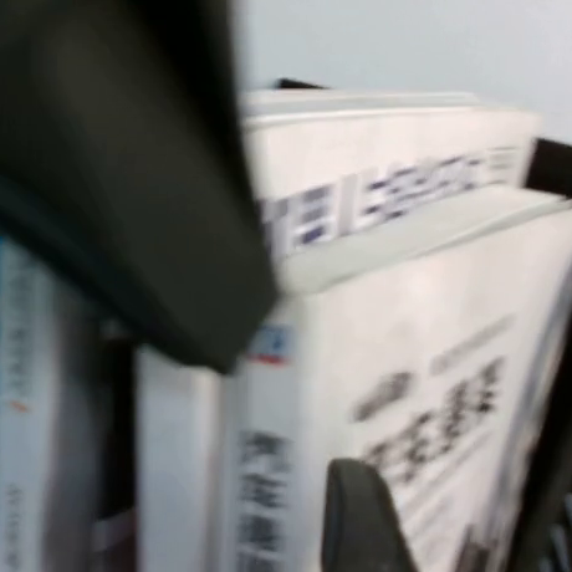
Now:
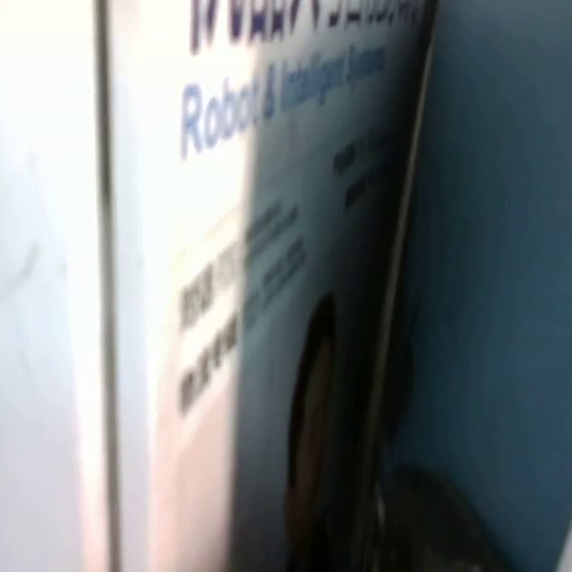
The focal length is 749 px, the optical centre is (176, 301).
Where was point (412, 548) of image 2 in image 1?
on the gripper
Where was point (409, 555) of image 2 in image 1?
on the gripper
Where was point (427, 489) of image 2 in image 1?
on the gripper
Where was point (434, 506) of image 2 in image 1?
on the gripper
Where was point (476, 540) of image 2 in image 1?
on the gripper
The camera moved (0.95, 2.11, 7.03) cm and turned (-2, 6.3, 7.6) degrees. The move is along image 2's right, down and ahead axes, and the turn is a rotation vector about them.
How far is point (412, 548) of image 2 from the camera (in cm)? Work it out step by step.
In image 1: it moves with the camera, so can't triangulate
Depth ≈ 8.7 cm
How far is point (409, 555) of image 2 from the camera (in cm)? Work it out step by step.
In image 1: it moves with the camera, so can't triangulate
Depth ≈ 8.8 cm
